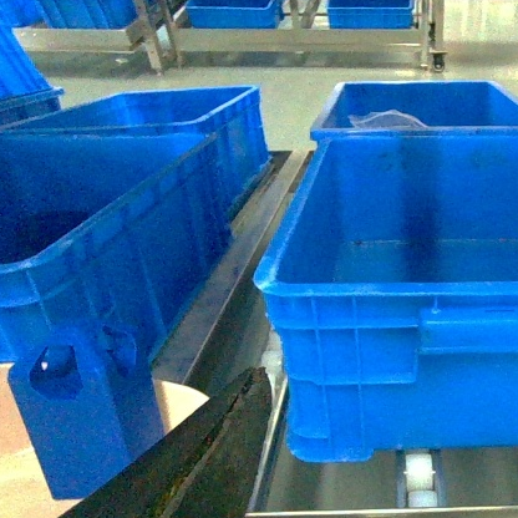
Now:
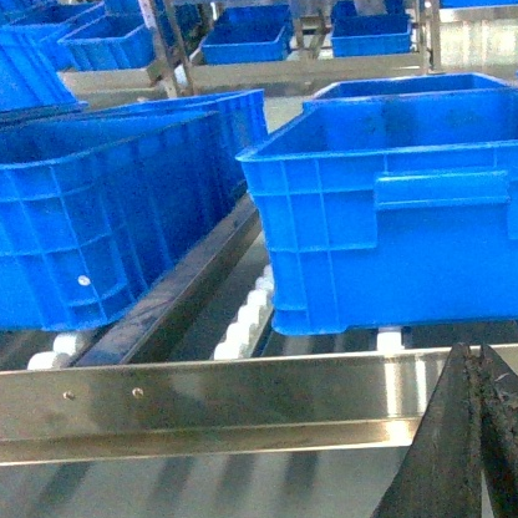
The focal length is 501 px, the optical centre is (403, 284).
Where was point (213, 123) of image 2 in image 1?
[209, 150]
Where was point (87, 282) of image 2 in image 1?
hidden
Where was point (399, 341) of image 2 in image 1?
[429, 469]
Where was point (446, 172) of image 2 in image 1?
[505, 316]
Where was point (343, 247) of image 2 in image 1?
[376, 381]
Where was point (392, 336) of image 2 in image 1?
[422, 463]
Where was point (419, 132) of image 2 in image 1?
[438, 171]
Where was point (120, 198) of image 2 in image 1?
[109, 279]
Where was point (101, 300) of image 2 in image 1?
hidden
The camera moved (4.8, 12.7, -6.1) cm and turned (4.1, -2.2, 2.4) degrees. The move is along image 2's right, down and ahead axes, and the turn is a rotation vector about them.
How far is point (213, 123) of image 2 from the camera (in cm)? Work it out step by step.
In image 1: (209, 150)
Lens distortion: small
Without the rotation = (209, 150) rotated by (-4.1, 2.2, -2.4) degrees = (229, 197)
Disparity in y = 197 - 123 = 74 px
Pixels from centre = 197 - 284 = -87 px
Depth = (focal length * move down - pixels from centre * move ahead) / disparity = (501 * 12.7 - (-87) * (-6.1)) / 74 = (6362.7 - 530.7) / 74 = 5832 / 74 = 78.8 cm
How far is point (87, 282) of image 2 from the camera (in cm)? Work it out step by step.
In image 1: hidden, so can't triangulate
Depth by eye: about 47.0 cm
